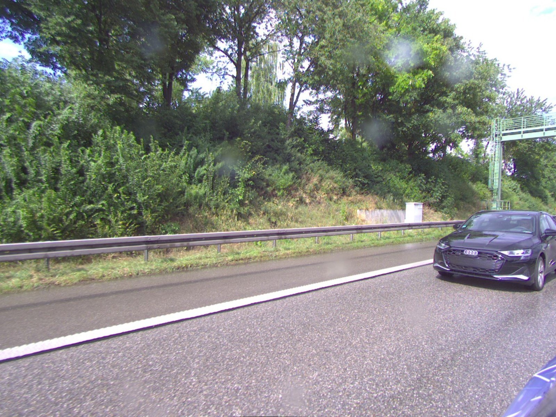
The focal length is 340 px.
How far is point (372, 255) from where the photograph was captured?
1041 centimetres

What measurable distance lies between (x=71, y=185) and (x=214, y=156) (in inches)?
217

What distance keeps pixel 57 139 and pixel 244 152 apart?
28.6ft

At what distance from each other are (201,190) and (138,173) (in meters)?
3.09

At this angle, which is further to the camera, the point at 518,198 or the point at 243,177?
the point at 518,198

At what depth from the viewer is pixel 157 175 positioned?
35.0ft

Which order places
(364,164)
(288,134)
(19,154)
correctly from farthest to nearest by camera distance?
(364,164) > (288,134) > (19,154)

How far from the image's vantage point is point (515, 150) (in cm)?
5254

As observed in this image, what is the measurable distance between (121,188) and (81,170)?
128 cm

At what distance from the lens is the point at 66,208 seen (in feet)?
29.7

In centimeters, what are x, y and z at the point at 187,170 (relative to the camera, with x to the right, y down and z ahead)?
(-353, -141, 1330)

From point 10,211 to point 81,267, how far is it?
101 inches

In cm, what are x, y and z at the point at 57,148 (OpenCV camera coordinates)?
(-604, -158, 925)

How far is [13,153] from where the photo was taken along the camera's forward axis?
28.7 feet

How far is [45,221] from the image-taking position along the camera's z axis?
28.1ft

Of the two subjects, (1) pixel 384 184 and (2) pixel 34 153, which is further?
(1) pixel 384 184

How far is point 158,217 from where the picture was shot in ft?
35.8

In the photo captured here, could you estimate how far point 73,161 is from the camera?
10.3 metres

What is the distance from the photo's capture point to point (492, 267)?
20.7ft

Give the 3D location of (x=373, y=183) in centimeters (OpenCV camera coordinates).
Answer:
(620, -157, 2275)

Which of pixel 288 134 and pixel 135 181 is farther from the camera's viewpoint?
pixel 288 134

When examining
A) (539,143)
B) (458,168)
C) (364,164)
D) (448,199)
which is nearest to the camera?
(364,164)

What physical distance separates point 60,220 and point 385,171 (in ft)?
67.2
